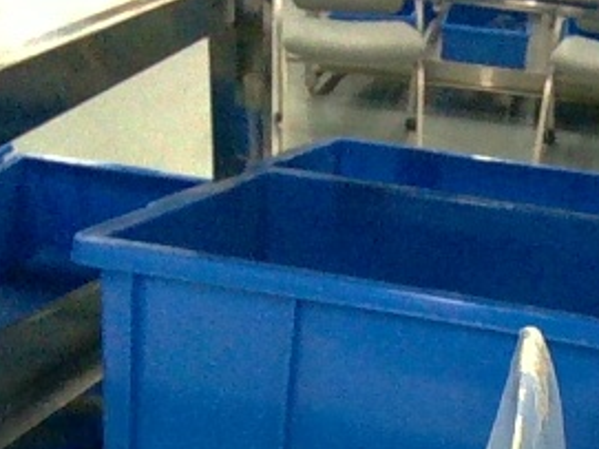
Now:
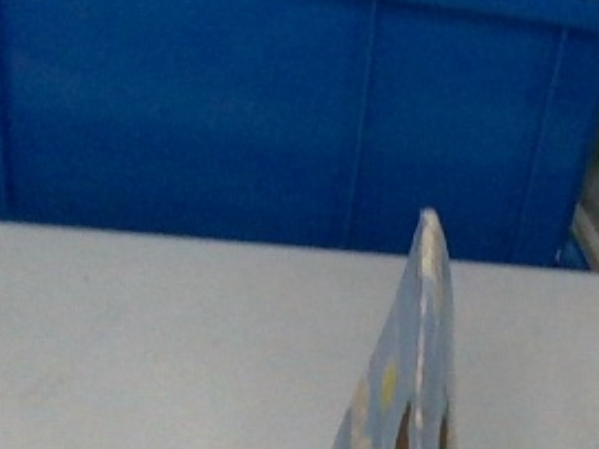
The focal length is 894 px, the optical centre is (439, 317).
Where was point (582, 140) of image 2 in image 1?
out of view
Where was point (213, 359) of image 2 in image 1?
out of view
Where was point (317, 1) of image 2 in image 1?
[574, 355]
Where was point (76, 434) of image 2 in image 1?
out of view
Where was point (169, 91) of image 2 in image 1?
[432, 423]
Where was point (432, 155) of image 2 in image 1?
out of view
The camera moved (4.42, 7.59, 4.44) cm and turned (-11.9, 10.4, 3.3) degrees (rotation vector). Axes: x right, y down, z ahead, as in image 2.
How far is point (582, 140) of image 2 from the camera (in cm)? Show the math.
Match in image 1: out of view, so can't triangulate
Depth by eye: about 50.0 cm
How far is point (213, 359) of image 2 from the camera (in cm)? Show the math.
Match in image 1: out of view, so can't triangulate
Depth by eye: about 37.8 cm
